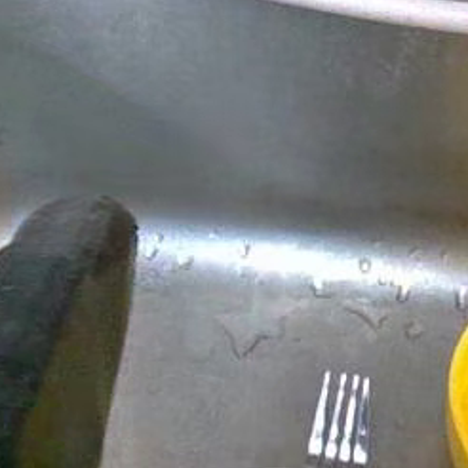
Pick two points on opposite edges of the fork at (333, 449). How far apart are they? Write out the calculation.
Physical size: about 2.5 cm
Opposite edges: (306, 445), (369, 455)
Apparent size = sqrt((369 - 306)^2 + (455 - 445)^2) = 64 px
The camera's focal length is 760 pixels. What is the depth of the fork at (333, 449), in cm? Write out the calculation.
Distance = focal length * physical size / apparent size = 760 * 2.5 / 64 = 29.7 cm
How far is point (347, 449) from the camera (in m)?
0.300
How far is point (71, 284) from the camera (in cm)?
7.2
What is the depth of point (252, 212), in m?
0.336
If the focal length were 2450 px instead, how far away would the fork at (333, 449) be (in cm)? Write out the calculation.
Distance = focal length * physical size / apparent size = 2450 * 2.5 / 64 = 95.7 cm
